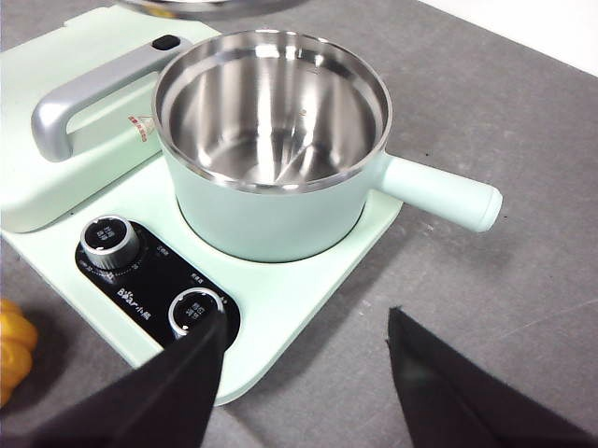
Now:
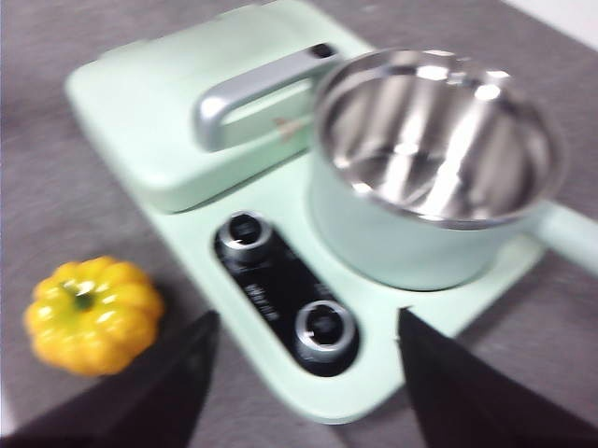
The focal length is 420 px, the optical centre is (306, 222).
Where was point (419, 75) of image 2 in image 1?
[257, 55]
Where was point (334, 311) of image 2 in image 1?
[202, 296]
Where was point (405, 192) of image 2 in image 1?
[277, 171]
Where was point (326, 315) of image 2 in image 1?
[195, 302]
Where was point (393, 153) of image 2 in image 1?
[257, 136]
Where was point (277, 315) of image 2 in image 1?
[149, 314]
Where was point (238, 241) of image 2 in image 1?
[101, 247]
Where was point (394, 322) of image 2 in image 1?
[270, 295]
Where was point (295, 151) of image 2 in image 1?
[159, 148]
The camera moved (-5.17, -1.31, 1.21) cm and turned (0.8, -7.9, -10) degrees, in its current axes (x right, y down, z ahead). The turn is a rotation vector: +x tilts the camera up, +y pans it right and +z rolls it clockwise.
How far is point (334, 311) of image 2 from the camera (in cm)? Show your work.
Match in image 1: (202, 296)
Lens distortion: small
With the camera's turn undone = (202, 296) rotated by (-0.8, 7.9, 10) degrees = (250, 286)
Shift in x = 250 - 334 = -84 px
Pixels from centre = 250 - 306 = -56 px
Depth = (focal length × move right - pixels from centre × move ahead) / shift = (420 × (-5.17) - (-56) × 1.21) / (-84) = (-2171.4 - (-67.76)) / (-84) = -2103.64 / (-84) = 25.0 cm
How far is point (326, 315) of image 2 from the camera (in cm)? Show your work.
Match in image 1: (195, 302)
Lens distortion: small
With the camera's turn undone = (195, 302) rotated by (-0.8, 7.9, 10) degrees = (242, 291)
Shift in x = 242 - 326 = -84 px
Pixels from centre = 242 - 306 = -64 px
Depth = (focal length × move right - pixels from centre × move ahead) / shift = (420 × (-5.17) - (-64) × 1.21) / (-84) = (-2171.4 - (-77.44)) / (-84) = -2093.96 / (-84) = 24.9 cm
